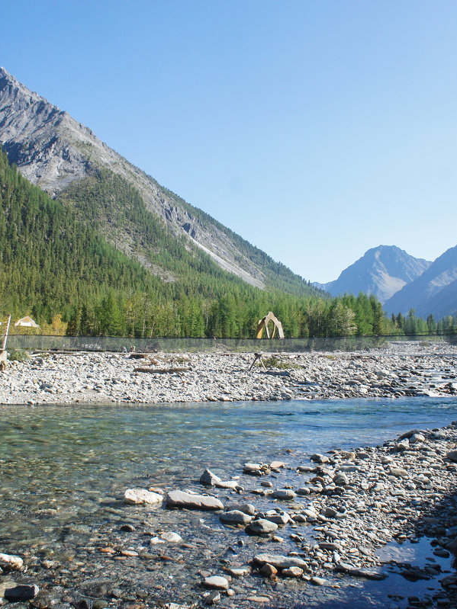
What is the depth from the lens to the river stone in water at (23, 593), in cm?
448.4
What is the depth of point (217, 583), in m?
4.734
